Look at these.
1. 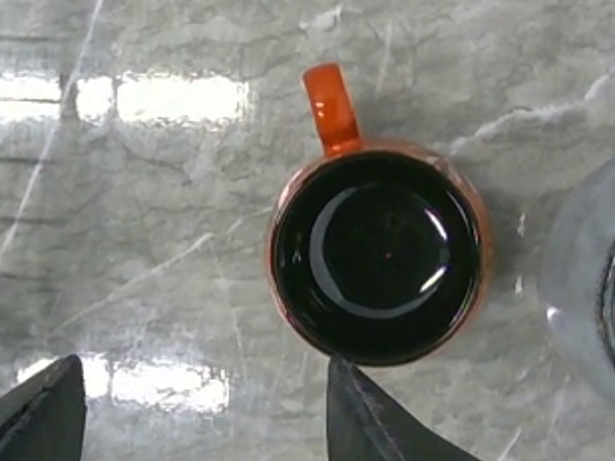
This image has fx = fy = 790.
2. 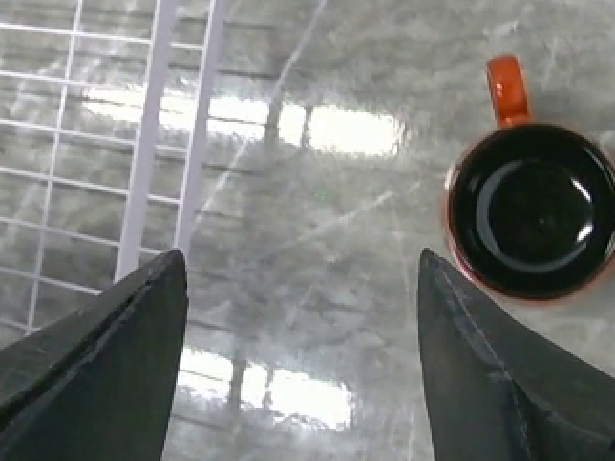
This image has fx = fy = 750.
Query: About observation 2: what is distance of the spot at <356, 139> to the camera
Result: 39.2 centimetres.
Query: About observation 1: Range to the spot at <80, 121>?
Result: 33.8 centimetres.
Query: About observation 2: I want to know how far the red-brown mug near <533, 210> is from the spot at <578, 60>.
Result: 7.8 centimetres.
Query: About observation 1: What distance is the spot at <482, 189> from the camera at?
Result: 31.9 centimetres.
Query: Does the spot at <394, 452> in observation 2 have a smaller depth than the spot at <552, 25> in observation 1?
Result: No.
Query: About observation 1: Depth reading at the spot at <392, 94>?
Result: 32.1 centimetres.
